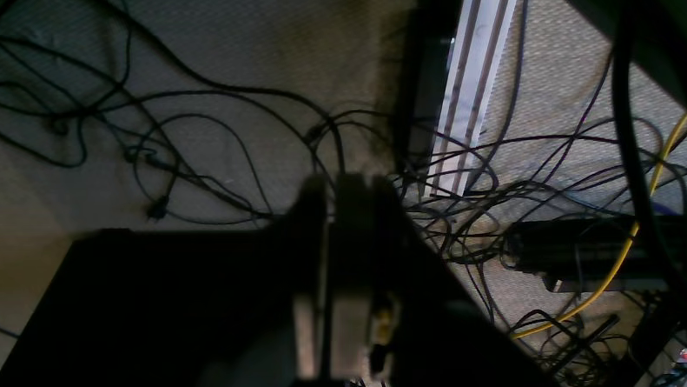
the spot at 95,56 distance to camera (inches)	24.0
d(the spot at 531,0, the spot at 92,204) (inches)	27.5
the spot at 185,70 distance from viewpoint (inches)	24.5
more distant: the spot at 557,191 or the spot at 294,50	spot at 557,191
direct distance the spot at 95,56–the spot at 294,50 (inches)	10.0
